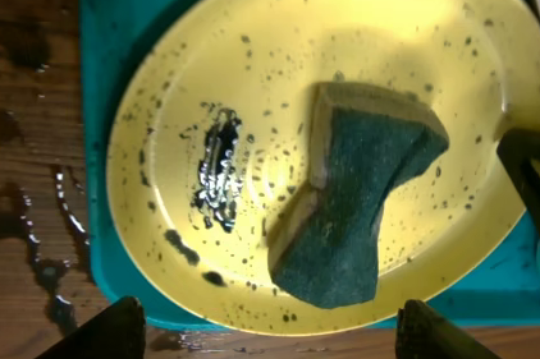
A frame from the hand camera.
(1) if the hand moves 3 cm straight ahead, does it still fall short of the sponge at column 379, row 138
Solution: Yes
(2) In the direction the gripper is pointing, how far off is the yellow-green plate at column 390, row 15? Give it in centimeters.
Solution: 9.0 cm
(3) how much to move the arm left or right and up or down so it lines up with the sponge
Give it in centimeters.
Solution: Right by 3.9 cm, up by 1.8 cm
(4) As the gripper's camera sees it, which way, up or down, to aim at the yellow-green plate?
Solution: Up
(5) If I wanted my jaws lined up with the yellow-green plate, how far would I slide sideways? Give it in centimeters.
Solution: Right by 4.4 cm
